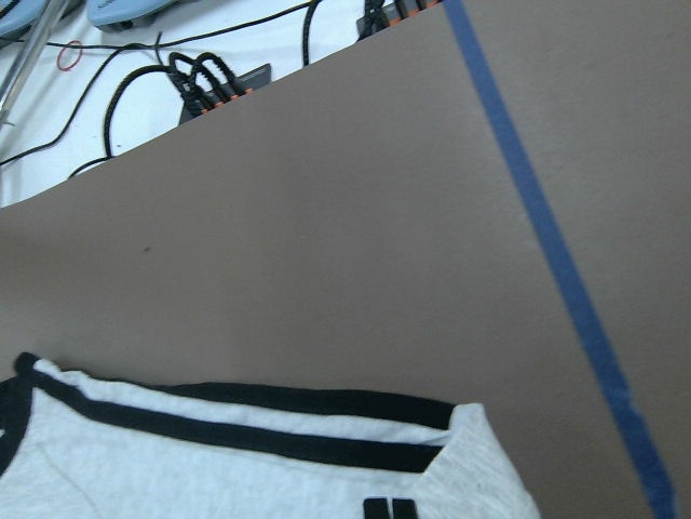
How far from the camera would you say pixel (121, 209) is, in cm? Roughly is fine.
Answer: Approximately 32cm.
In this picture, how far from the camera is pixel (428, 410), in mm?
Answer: 215mm or so.
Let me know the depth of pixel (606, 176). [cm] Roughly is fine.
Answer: 22cm from the camera.
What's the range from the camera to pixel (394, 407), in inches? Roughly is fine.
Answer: Around 9in.
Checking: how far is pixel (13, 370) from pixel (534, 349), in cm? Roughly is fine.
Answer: They're about 29cm apart.
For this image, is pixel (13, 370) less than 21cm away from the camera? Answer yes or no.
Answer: no
